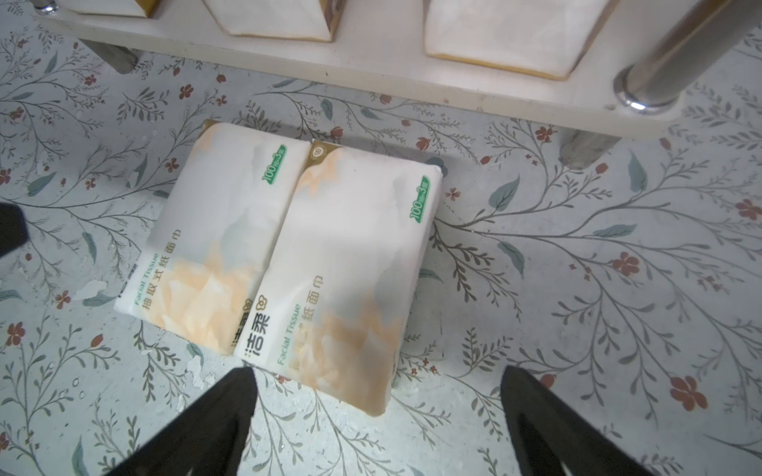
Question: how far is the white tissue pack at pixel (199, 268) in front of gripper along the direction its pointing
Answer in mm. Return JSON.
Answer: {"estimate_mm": 72}

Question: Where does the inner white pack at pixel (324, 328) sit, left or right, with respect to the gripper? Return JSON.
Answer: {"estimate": "left"}

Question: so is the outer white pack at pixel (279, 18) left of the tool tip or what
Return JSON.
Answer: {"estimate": true}

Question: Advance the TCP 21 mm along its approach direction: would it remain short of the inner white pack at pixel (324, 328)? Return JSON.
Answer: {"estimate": true}

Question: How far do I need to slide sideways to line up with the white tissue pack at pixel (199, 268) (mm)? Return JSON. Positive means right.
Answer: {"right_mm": -109}

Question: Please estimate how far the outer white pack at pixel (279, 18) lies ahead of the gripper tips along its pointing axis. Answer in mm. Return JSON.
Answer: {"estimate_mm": 153}

